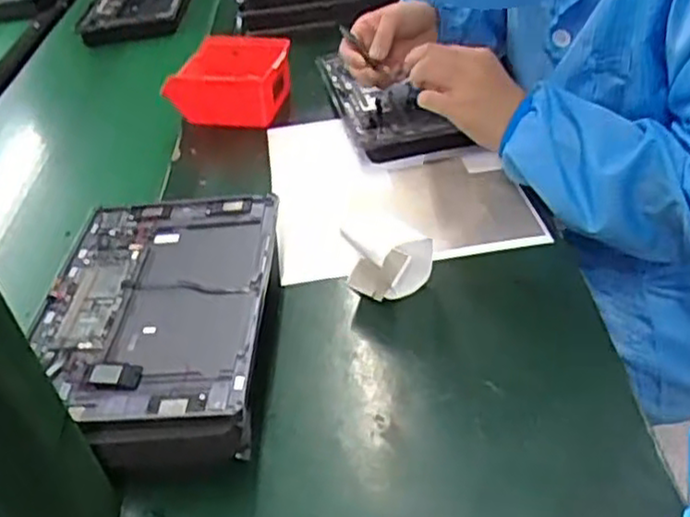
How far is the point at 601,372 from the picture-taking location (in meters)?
0.536

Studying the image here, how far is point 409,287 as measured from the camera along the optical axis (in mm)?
615

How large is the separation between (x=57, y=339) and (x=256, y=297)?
5.56 inches

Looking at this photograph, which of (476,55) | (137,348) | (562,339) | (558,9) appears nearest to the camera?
(137,348)

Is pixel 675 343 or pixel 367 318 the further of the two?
pixel 675 343

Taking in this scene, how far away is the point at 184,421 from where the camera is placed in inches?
17.44

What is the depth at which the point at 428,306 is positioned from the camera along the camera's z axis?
59.8cm

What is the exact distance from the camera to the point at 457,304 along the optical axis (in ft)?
1.976

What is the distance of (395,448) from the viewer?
48.6 cm

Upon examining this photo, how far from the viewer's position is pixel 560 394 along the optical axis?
523 mm

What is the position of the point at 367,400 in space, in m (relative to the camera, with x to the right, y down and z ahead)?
(0.016, 0.102, 0.520)

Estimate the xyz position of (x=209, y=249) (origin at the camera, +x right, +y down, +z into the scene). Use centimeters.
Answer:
(-11.0, -0.7, 59.0)

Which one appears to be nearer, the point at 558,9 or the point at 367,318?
the point at 367,318

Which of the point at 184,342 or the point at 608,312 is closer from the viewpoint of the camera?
the point at 184,342

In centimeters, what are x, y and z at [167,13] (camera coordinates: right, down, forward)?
(-27.9, -38.7, 115.1)

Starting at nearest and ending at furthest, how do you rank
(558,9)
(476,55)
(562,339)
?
(562,339) < (476,55) < (558,9)

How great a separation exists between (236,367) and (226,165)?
0.392 m

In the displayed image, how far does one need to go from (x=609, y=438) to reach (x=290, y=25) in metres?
0.850

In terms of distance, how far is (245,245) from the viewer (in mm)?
588

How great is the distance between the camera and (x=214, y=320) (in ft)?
1.703

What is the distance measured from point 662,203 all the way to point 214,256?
399mm

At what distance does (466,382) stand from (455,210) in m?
0.209

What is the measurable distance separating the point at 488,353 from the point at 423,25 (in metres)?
0.418
